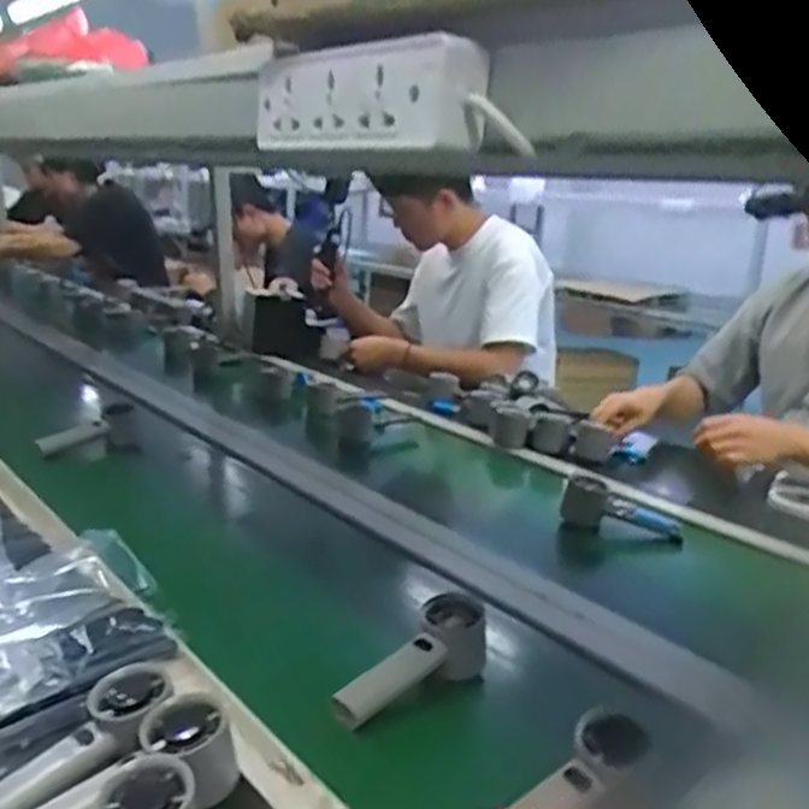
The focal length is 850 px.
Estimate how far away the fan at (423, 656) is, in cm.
72.2
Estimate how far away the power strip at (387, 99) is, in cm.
45.8
